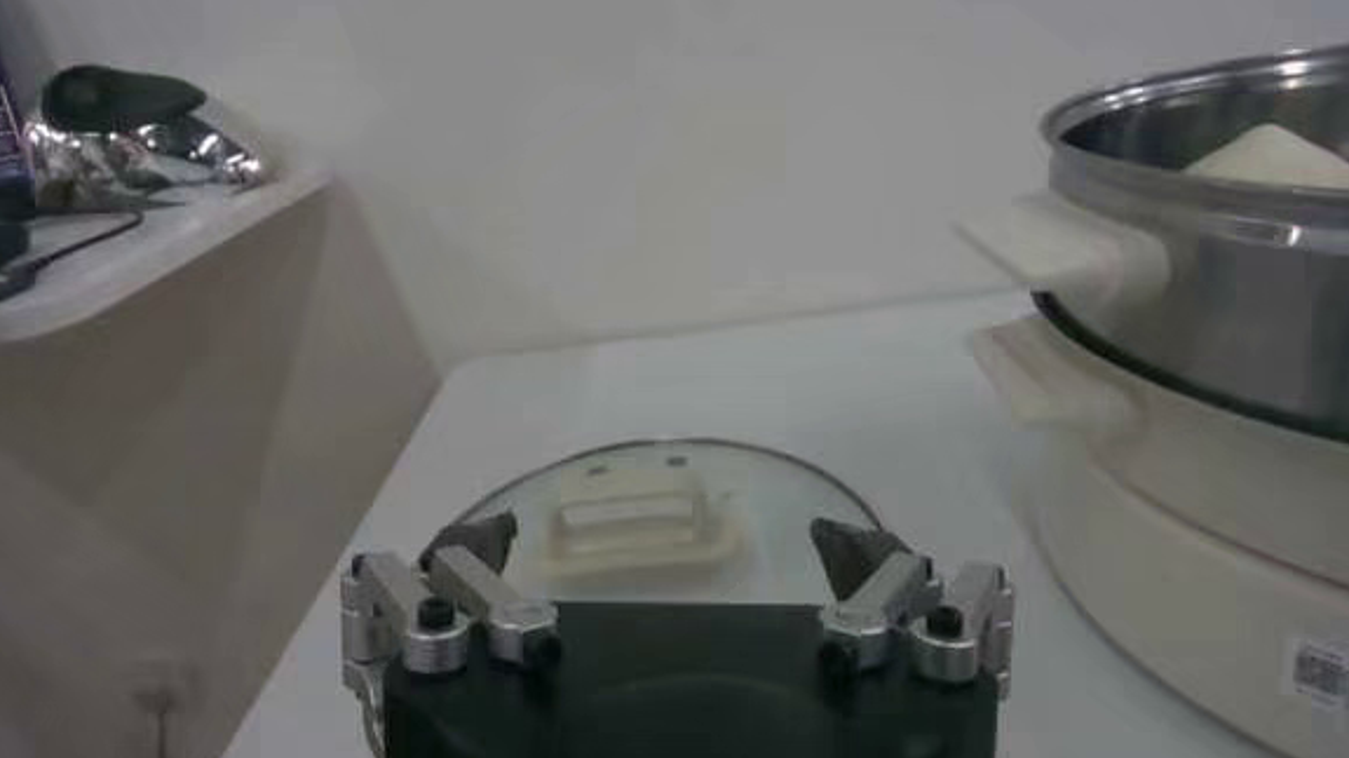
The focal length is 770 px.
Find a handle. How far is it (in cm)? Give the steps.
Location: (1070, 252)
Opposite edges: (984, 216), (1159, 291)
Span in pixels = sqrt((1159 - 984)^2 + (291 - 216)^2) = 190 px
Real span ≈ 7.1 cm
Distance = focal length * real span / span in pixels = 770 * 7.1 / 190 = 28.8 cm
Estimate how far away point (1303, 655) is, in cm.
26.0
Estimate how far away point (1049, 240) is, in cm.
27.9
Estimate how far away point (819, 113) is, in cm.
64.6
